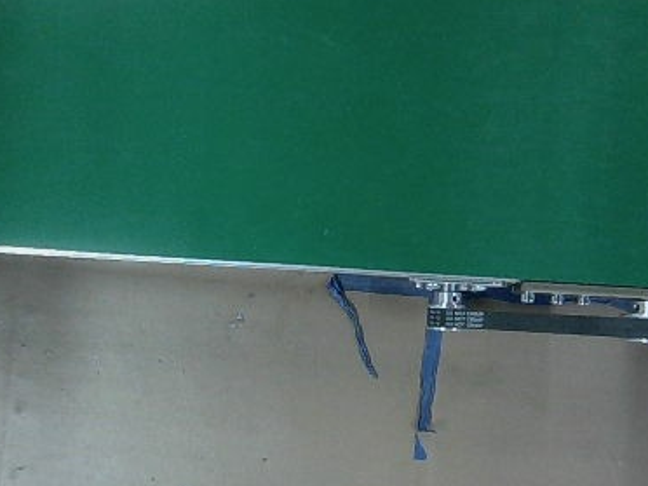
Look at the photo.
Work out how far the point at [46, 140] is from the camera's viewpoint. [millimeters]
428 millimeters
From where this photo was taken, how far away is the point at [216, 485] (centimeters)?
47.3 centimeters
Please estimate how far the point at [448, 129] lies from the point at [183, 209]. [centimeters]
14.3 centimeters
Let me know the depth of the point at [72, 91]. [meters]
0.431 meters
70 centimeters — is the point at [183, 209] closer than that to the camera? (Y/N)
Y
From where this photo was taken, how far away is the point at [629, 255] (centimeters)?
41.2 centimeters
